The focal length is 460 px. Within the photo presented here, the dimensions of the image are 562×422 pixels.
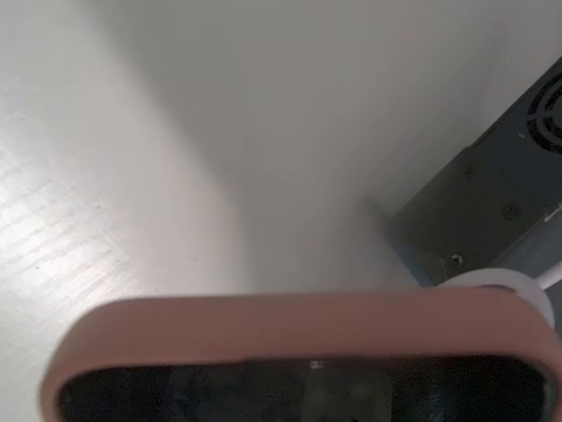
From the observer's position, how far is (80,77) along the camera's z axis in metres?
0.121

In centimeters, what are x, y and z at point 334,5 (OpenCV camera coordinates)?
(1.5, -5.4, 13.2)

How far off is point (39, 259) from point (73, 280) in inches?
0.49

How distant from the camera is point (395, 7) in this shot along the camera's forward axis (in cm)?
13.8

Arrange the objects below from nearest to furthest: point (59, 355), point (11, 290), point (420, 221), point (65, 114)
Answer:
1. point (59, 355)
2. point (65, 114)
3. point (11, 290)
4. point (420, 221)

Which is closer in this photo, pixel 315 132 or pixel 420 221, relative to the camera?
pixel 315 132

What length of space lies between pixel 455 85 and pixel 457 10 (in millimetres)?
24

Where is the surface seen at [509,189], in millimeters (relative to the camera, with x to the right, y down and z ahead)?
(79, -7, 156)

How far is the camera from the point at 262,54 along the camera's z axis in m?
0.133

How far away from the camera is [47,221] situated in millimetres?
138

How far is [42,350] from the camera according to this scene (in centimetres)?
16.1

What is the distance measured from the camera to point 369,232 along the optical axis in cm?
18.3

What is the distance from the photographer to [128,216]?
0.146 m

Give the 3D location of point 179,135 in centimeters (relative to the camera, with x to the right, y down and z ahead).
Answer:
(-2.9, -2.0, 13.8)

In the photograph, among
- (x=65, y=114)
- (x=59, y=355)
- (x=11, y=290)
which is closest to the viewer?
(x=59, y=355)

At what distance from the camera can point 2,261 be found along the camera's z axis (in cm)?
14.0

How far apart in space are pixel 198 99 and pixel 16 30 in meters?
0.044

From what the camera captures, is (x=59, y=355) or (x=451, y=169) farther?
(x=451, y=169)

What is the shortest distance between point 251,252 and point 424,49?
0.087 meters

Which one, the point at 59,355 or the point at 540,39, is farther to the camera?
the point at 540,39

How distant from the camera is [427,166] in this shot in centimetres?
17.4

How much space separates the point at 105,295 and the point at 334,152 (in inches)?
3.50

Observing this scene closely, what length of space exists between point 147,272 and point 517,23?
0.147 m
